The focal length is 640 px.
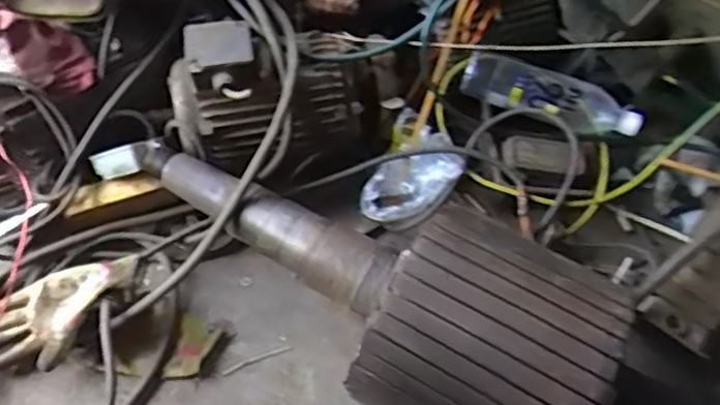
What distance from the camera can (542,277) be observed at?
1.980 ft

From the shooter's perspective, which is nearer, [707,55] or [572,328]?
[572,328]

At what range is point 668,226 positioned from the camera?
87.6 cm

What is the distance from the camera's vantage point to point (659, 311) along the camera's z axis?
0.722 m

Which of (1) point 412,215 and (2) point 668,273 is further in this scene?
(1) point 412,215

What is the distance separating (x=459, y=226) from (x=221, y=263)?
0.372 meters

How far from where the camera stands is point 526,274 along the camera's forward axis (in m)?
0.605

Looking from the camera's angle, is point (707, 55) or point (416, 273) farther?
point (707, 55)

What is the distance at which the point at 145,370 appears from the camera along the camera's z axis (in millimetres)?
789

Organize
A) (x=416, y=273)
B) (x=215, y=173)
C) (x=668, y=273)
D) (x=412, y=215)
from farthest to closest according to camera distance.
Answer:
(x=412, y=215), (x=215, y=173), (x=668, y=273), (x=416, y=273)

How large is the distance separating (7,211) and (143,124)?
0.211 metres

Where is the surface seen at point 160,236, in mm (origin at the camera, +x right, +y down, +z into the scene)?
(-269, 45, 868)

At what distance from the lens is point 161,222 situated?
0.882 meters

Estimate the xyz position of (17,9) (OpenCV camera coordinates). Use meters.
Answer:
(-0.442, -0.249, 0.828)

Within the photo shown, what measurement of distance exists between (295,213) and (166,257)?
0.234m

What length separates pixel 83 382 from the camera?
783 mm

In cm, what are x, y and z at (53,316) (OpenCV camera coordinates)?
(-37.5, 14.0, 78.4)

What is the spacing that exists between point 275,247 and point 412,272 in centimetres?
19.8

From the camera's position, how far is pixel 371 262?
69.4cm

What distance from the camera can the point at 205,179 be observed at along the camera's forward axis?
0.769m

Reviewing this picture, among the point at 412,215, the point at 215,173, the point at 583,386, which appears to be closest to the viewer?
the point at 583,386

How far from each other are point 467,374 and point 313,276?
0.221m

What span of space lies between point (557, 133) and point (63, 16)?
0.665 metres
